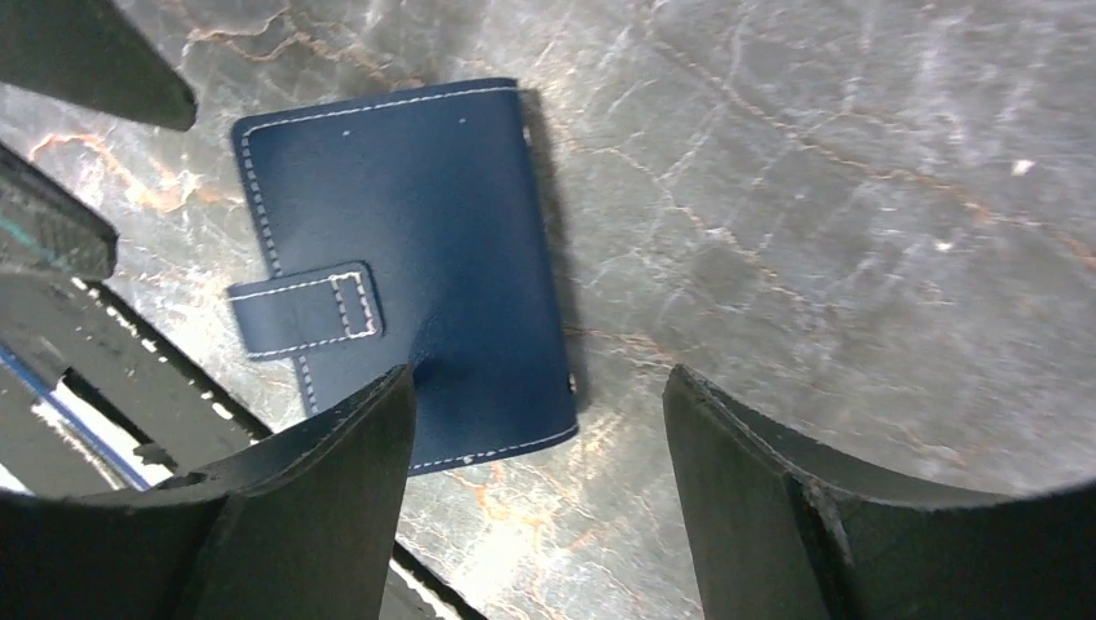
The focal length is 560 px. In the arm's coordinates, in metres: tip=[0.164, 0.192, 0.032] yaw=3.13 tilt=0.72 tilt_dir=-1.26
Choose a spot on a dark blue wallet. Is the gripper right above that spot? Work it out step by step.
Dark blue wallet: pixel (389, 186)
Where the gripper would land: (548, 364)
Gap right in the picture ≈ -0.041 m
Gap up in the picture ≈ 0.050 m
Picture right, in the arm's axes = (cos(yaw), sin(yaw)) = (cos(3.13), sin(3.13)) = (-1.000, 0.012)
Picture up, in the arm's axes = (-sin(yaw), cos(yaw)) = (-0.012, -1.000)
Move = gap right * picture right + gap up * picture up = -0.041 * (-1.000, 0.012) + 0.050 * (-0.012, -1.000) = (0.040, -0.050) m
Goal = tip + move = (0.164, 0.192) + (0.040, -0.050) = (0.204, 0.142) m
Length of the move = sqrt(0.040^2 + (-0.050)^2) = 0.064 m
Lined up (within 0.02 m)? 0.064 >= 0.02, so no
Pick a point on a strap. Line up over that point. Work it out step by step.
Strap: pixel (306, 310)
Where the gripper would land: (548, 364)
Gap right in the picture ≈ -0.061 m
Gap up in the picture ≈ 0.016 m
Picture right, in the arm's axes = (cos(yaw), sin(yaw)) = (cos(3.13), sin(3.13)) = (-1.000, 0.012)
Picture up, in the arm's axes = (-sin(yaw), cos(yaw)) = (-0.012, -1.000)
Move = gap right * picture right + gap up * picture up = -0.061 * (-1.000, 0.012) + 0.016 * (-0.012, -1.000) = (0.061, -0.017) m
Goal = tip + move = (0.164, 0.192) + (0.061, -0.017) = (0.225, 0.175) m
Length of the move = sqrt(0.061^2 + (-0.017)^2) = 0.063 m
Lined up to begin with (within 0.02 m)? 0.063 >= 0.02, so no
